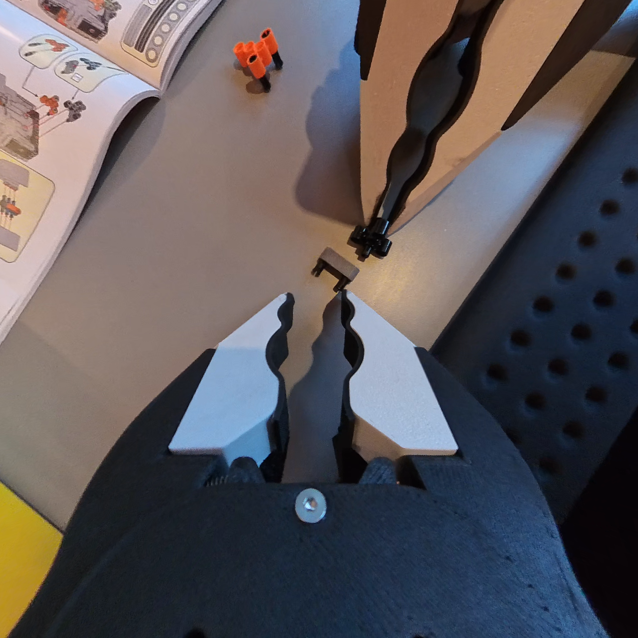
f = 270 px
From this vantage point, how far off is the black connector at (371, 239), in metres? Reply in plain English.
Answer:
Along the camera's viewing axis, the black connector at (371, 239) is 0.151 metres out.
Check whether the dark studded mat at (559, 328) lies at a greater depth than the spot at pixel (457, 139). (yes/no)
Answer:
yes
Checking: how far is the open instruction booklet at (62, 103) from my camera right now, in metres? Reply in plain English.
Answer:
The distance between the lens and the open instruction booklet at (62, 103) is 0.144 metres.
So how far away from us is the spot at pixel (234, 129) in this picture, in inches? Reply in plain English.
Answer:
In camera coordinates, the spot at pixel (234, 129) has a depth of 6.3 inches.
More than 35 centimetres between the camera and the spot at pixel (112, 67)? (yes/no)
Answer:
no
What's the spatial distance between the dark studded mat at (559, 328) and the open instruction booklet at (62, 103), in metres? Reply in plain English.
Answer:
The estimated distance from the open instruction booklet at (62, 103) to the dark studded mat at (559, 328) is 0.288 metres.
